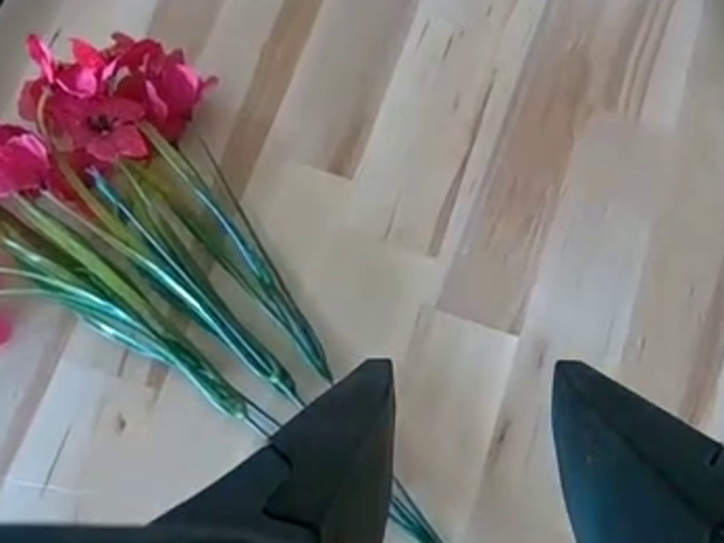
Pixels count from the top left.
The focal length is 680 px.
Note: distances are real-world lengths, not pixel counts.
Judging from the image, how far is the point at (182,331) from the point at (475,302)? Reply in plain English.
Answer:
Between the point at (182,331) and the point at (475,302), the distance is 12.3 centimetres.
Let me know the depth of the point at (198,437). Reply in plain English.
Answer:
The point at (198,437) appears at a camera distance of 27.6 centimetres.
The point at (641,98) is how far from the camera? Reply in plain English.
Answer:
The camera sees the point at (641,98) at a depth of 31.2 centimetres.
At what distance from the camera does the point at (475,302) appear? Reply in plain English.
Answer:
The point at (475,302) is at a depth of 28.8 centimetres.
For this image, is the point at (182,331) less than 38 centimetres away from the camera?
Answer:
Yes.
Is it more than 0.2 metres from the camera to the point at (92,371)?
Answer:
Yes.
